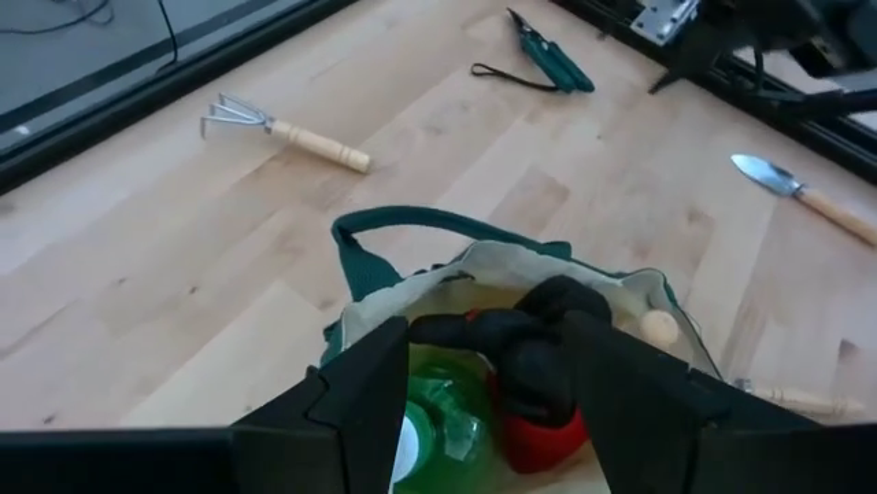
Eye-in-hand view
To approach the wooden tool handle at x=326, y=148 from its side facing away from the gripper, should you come in from the right or left, in the camera's view?
Answer:
Left
To tap the wooden tool handle on the edge farthest from the gripper, which edge should the gripper aim for, left or right as seen by the camera?
Answer:
Left
If the photo were rotated 90 degrees clockwise, which would be further right: the bottle at x=446, y=453 or the wooden tool handle?
Answer:
The wooden tool handle
If someone wrongly assumed the bottle at x=446, y=453 and the wooden tool handle were equally far from the camera, would they underestimate or overestimate how big the bottle at x=446, y=453 is compared with the wooden tool handle?
Answer:
Overestimate
